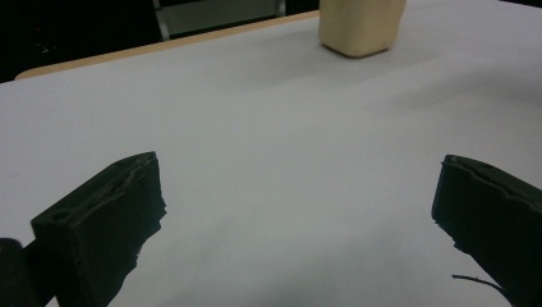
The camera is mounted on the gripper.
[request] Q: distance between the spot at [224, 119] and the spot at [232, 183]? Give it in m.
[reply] Roughly 0.083 meters.
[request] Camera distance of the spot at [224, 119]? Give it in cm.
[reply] About 26.1 centimeters from the camera.
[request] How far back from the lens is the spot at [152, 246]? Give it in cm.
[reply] The camera is 16.4 centimeters from the spot at [152, 246].
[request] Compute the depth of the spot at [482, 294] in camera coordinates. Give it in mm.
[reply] I'd estimate 136 millimeters.
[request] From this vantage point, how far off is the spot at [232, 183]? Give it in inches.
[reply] The spot at [232, 183] sits about 7.9 inches away.
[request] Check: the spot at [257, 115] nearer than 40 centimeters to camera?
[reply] Yep.
